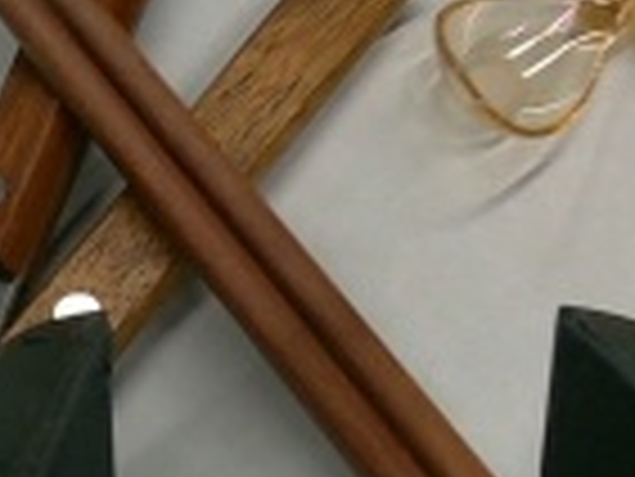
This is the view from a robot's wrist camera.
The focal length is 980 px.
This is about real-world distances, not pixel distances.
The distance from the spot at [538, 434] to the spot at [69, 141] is 8 centimetres.
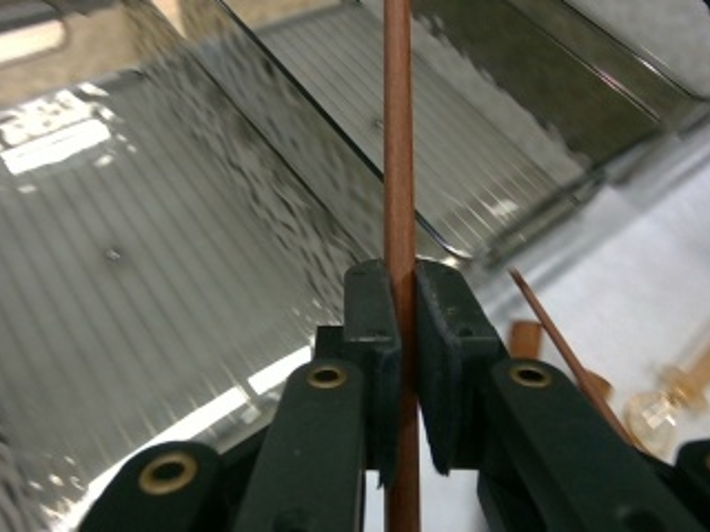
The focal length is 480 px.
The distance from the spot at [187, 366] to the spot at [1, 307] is 10 centimetres.
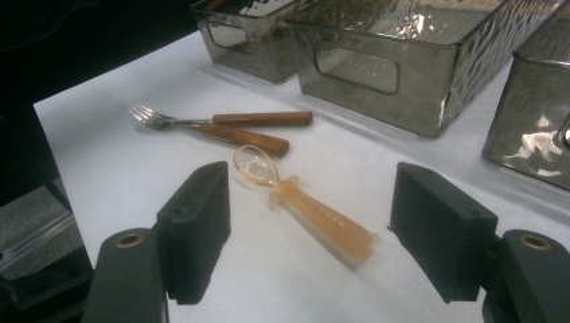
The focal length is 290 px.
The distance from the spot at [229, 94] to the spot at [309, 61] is 12 centimetres.
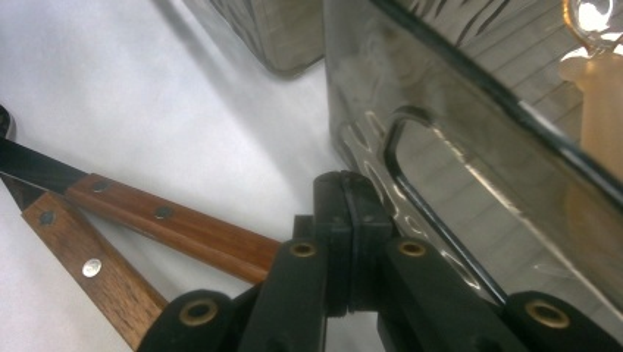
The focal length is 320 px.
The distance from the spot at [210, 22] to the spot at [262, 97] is 6 centimetres.
